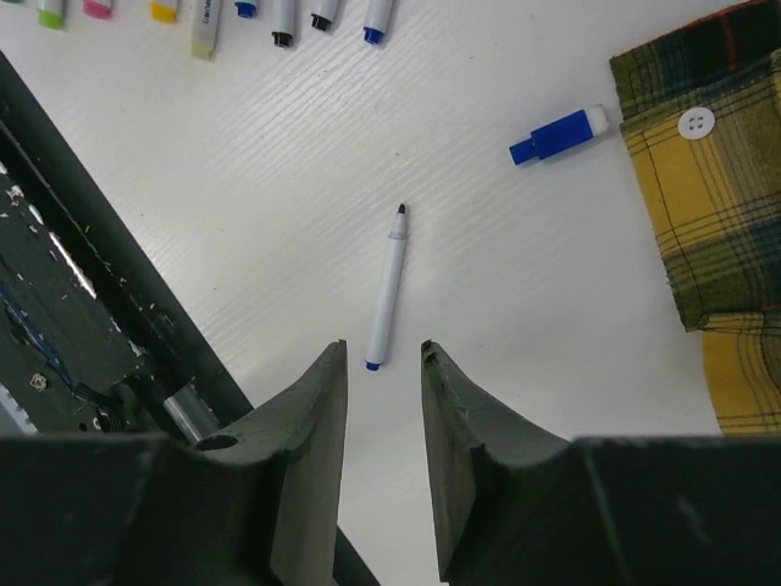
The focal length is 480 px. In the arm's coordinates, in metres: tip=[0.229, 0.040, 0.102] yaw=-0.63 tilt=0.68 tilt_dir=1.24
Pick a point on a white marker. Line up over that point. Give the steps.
White marker: pixel (397, 241)
Going straight down, the gripper lands at: (430, 283)
Error right in the image ≈ -0.016 m
Error up in the image ≈ 0.022 m
Image right, in the arm's axes = (cos(yaw), sin(yaw)) = (cos(-0.63), sin(-0.63)) = (0.808, -0.589)
Image up, in the arm's axes = (-sin(yaw), cos(yaw)) = (0.589, 0.808)
Move = error right × image right + error up × image up = -0.016 × (0.808, -0.589) + 0.022 × (0.589, 0.808) = (0.000, 0.027) m
New position = tip + move = (0.229, 0.040) + (0.000, 0.027) = (0.229, 0.067) m
Length of the move = √(0.000² + 0.027²) = 0.027 m
Already lined up (within 0.02 m)? 0.027 ≥ 0.02, so no
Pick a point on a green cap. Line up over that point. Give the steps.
Green cap: pixel (55, 21)
Going straight down, the gripper lands at: (430, 283)
Error right in the image ≈ -0.204 m
Error up in the image ≈ 0.134 m
Image right, in the arm's axes = (cos(yaw), sin(yaw)) = (cos(-0.63), sin(-0.63)) = (0.808, -0.589)
Image up, in the arm's axes = (-sin(yaw), cos(yaw)) = (0.589, 0.808)
Move = error right × image right + error up × image up = -0.204 × (0.808, -0.589) + 0.134 × (0.589, 0.808) = (-0.086, 0.228) m
New position = tip + move = (0.229, 0.040) + (-0.086, 0.228) = (0.143, 0.268) m
Length of the move = √((-0.086)² + 0.228²) = 0.244 m
Already lined up (within 0.02 m)? 0.244 ≥ 0.02, so no
